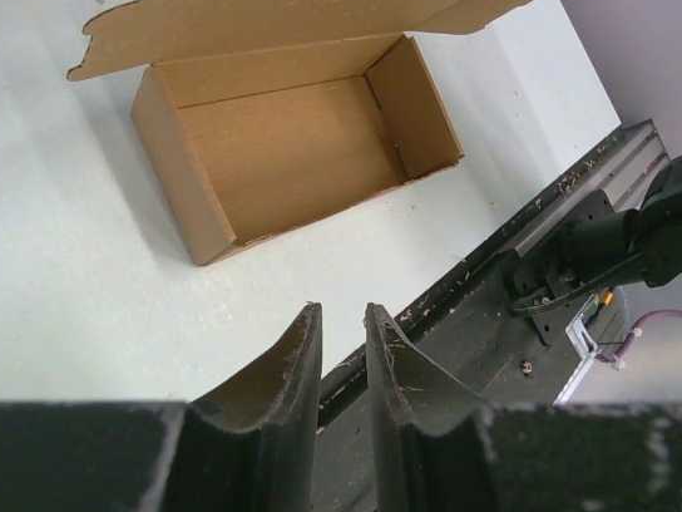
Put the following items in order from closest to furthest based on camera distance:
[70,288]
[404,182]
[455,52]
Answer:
1. [70,288]
2. [404,182]
3. [455,52]

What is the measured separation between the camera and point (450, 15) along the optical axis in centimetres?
30.2

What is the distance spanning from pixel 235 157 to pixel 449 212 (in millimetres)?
178

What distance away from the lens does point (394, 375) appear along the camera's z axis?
3.62 inches

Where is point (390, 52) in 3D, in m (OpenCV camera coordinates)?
(0.034, -0.141, 0.335)

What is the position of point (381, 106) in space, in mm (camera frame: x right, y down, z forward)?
(30, -110, 357)

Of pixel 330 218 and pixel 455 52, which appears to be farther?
pixel 455 52

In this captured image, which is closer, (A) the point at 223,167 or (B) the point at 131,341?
(B) the point at 131,341

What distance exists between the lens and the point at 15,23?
0.241m

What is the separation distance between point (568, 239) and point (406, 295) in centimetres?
18.3

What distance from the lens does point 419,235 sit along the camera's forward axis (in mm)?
362

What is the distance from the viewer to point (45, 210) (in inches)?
9.11

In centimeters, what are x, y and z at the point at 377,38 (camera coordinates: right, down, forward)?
(2.4, -13.9, 30.8)

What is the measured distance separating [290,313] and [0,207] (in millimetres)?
153

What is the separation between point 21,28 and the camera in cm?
24.2

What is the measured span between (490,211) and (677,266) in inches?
5.59

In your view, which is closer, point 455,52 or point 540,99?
point 455,52

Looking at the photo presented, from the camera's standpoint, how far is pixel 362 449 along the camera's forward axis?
0.964 ft

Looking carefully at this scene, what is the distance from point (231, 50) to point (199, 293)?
0.409 feet

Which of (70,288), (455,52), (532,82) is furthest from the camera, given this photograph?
(532,82)

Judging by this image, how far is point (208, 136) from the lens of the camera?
28.4 centimetres

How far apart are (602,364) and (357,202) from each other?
295 millimetres

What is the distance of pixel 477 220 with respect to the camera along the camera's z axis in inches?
15.84
